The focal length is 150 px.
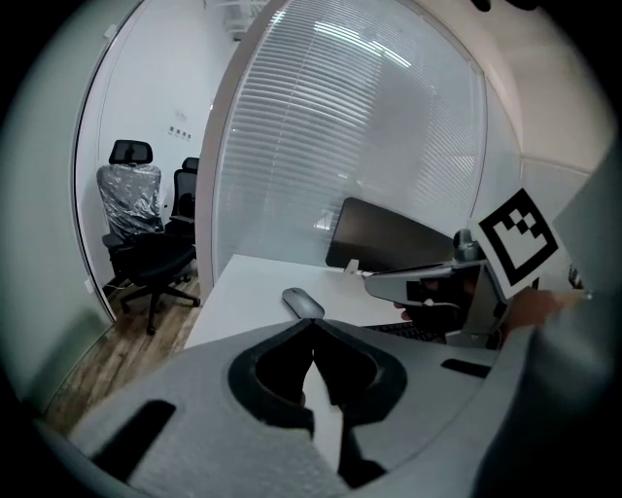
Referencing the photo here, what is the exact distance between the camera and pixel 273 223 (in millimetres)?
445

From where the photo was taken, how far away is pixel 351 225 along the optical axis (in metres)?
0.45

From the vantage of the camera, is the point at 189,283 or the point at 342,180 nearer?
the point at 342,180

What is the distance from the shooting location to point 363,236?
0.47m

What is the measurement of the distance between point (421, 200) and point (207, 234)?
2.640ft

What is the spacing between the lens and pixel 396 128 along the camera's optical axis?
1.292 ft

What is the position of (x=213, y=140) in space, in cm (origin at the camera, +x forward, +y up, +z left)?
(29.9, 29.4, 26.6)

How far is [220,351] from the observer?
5.2 centimetres

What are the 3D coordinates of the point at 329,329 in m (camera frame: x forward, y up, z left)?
(0.082, -0.049, -0.011)

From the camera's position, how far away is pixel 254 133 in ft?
1.11

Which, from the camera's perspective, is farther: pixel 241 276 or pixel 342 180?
pixel 342 180

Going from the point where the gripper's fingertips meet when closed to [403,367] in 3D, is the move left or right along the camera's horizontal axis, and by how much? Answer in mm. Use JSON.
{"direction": "right", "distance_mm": 28}

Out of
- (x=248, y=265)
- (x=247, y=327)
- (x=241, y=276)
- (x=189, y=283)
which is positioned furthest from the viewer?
(x=189, y=283)

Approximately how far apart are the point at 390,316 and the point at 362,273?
8.37 inches

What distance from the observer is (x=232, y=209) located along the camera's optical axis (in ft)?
1.34

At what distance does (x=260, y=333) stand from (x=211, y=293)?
0.27m

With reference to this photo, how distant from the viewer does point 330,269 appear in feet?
1.68

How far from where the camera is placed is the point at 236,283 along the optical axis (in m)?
0.32

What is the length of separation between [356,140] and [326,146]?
4.13 inches

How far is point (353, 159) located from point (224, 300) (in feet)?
1.72

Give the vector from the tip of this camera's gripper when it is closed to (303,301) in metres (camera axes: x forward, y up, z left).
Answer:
(0.196, -0.060, 0.025)

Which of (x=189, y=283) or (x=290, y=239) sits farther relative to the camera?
(x=189, y=283)

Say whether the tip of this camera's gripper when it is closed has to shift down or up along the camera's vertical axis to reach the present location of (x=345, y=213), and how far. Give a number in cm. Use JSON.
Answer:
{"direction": "up", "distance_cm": 16.0}

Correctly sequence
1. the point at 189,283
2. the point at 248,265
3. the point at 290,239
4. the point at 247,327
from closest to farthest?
the point at 247,327, the point at 248,265, the point at 290,239, the point at 189,283

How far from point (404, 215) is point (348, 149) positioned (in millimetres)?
335

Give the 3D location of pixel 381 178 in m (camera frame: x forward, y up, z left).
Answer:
(0.454, 0.245, -0.243)

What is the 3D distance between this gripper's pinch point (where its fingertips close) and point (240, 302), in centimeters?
23.4
